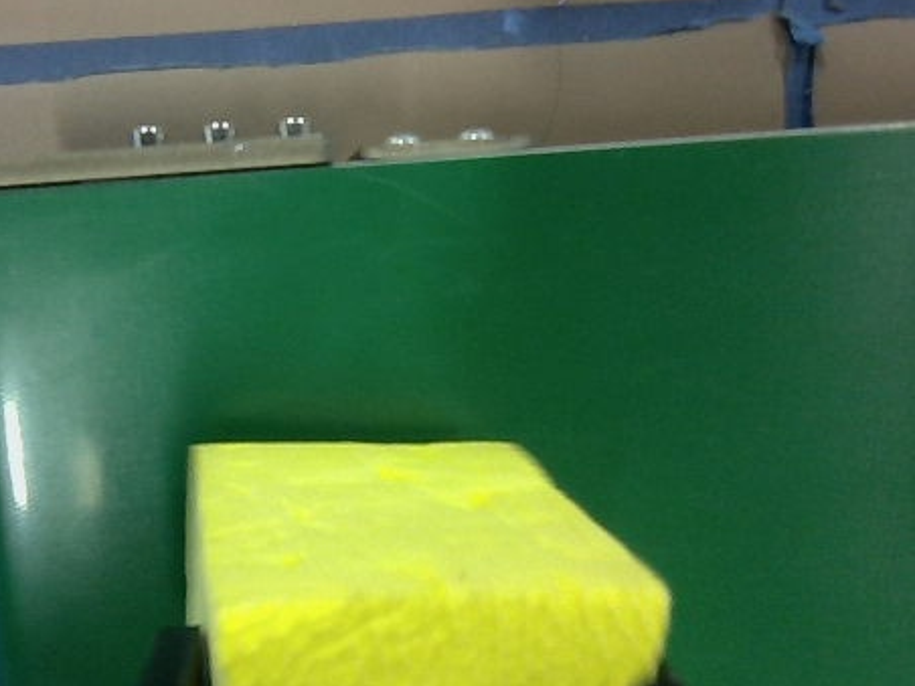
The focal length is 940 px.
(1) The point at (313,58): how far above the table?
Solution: ~0.0 cm.
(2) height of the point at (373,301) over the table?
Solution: ~6.9 cm.
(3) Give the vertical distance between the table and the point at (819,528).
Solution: ~6.9 cm.
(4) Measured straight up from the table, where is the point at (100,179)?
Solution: ~7.0 cm.
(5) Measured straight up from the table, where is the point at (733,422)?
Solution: ~6.9 cm.
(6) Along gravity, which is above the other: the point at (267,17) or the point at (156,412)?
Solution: The point at (156,412).
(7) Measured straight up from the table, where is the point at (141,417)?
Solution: ~6.9 cm.
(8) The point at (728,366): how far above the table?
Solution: ~6.9 cm.
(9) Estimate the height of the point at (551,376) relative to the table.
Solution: ~6.9 cm.
